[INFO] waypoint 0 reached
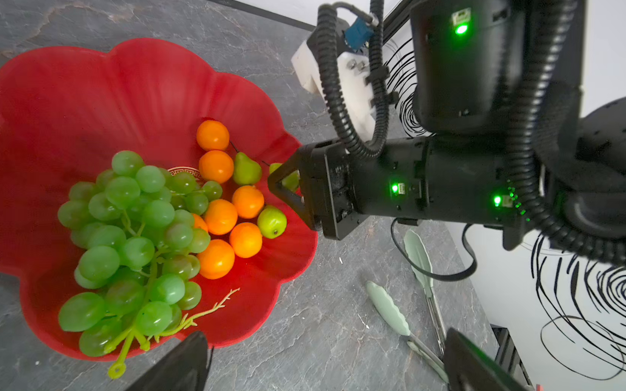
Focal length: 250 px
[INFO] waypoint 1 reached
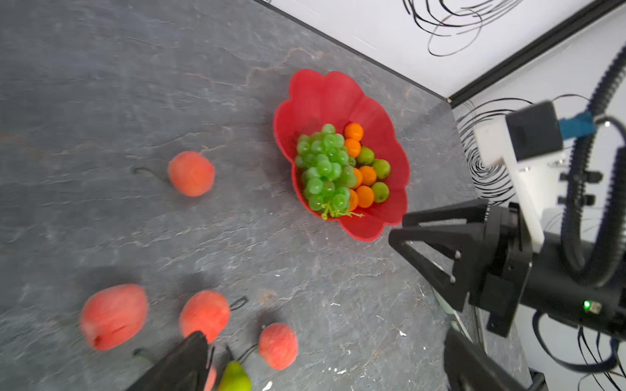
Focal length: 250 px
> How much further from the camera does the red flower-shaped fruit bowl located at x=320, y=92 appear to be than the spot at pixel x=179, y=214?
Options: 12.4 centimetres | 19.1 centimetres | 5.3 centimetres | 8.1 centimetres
12.4 centimetres
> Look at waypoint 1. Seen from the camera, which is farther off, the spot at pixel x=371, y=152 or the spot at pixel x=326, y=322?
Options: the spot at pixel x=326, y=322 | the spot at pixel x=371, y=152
the spot at pixel x=371, y=152
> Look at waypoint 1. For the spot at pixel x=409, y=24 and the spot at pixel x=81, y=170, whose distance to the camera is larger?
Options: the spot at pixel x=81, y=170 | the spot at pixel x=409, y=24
the spot at pixel x=409, y=24
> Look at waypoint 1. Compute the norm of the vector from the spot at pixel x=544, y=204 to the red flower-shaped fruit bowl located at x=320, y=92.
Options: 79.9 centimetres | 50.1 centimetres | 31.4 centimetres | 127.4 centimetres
31.4 centimetres
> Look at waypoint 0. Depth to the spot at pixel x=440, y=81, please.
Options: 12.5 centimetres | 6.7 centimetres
12.5 centimetres
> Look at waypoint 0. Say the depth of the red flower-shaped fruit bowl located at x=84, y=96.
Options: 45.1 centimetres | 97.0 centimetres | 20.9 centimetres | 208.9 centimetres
20.9 centimetres
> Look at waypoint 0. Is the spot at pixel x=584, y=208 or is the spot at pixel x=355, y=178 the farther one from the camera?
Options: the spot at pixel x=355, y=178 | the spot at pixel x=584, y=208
the spot at pixel x=355, y=178
